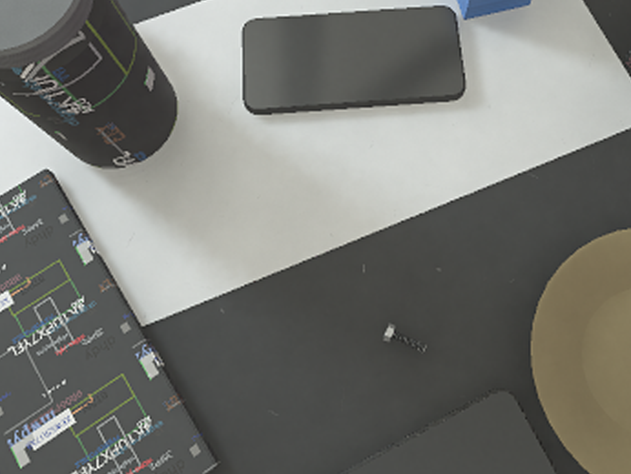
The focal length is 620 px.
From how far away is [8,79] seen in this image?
0.313 metres

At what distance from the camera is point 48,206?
0.429m

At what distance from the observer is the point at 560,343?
378mm

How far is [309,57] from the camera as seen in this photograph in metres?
0.442

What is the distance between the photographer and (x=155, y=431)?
38.9cm

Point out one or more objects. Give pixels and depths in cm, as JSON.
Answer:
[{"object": "phone", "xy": [352, 61], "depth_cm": 43.9}, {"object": "book", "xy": [17, 398], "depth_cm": 40.0}]

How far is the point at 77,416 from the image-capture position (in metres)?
0.395

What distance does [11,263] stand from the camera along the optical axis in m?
0.421

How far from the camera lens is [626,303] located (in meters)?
0.388
